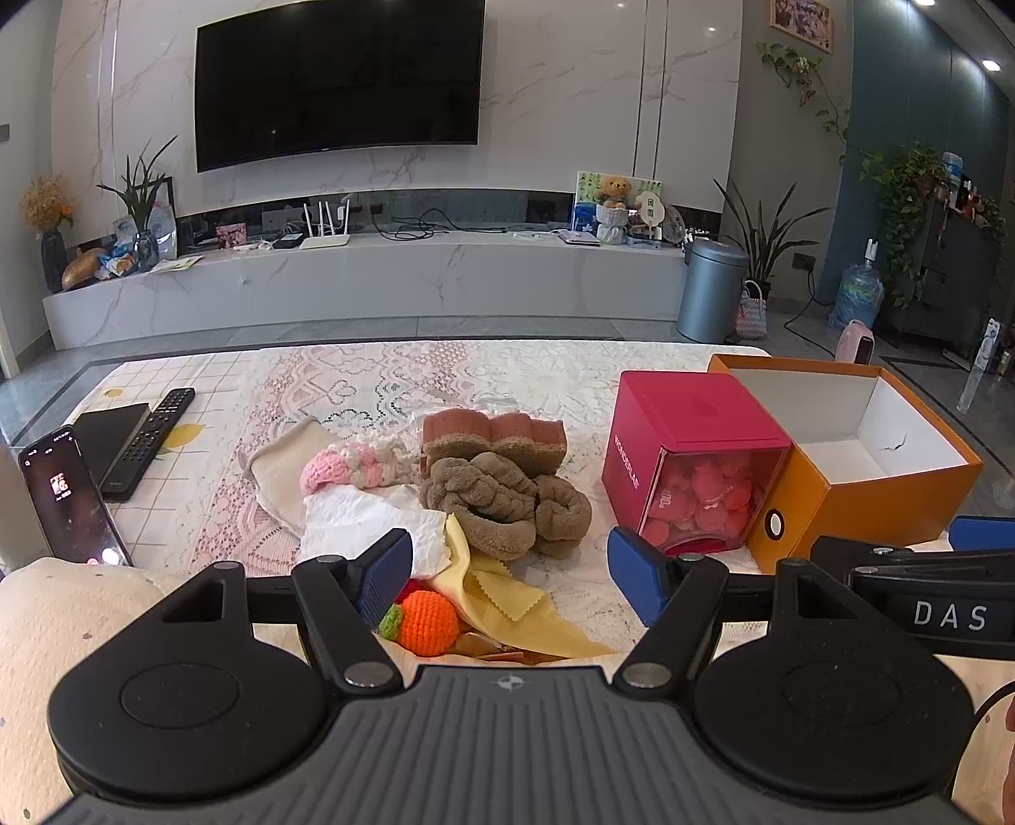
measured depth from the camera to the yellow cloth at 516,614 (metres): 0.298
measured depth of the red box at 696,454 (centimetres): 32.4
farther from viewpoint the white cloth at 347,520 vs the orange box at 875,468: orange box
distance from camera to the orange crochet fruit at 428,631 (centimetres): 25.4
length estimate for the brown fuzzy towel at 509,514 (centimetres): 12.5
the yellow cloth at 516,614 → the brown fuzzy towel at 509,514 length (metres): 0.074
